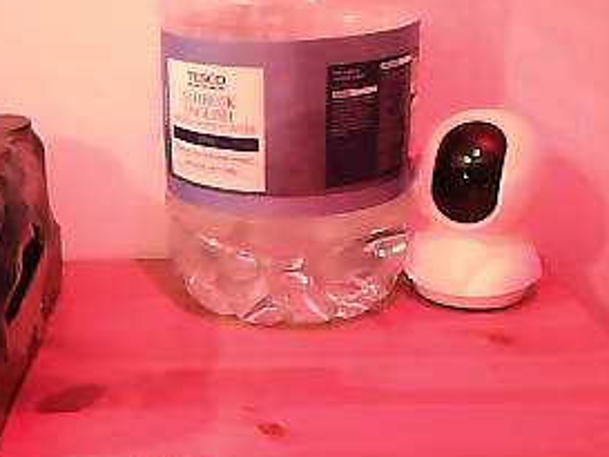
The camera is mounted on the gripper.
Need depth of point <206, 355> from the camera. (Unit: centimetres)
About 58 cm
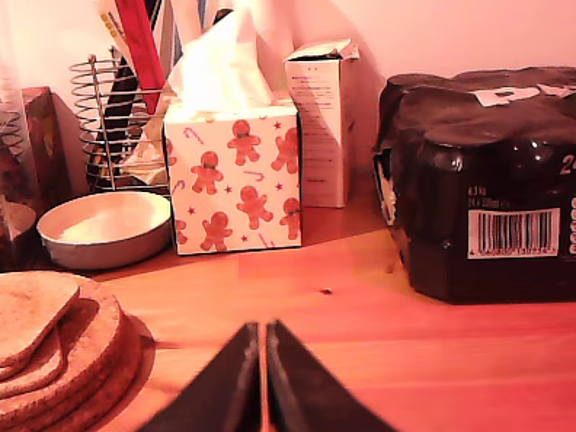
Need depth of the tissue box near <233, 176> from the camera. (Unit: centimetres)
About 56 cm
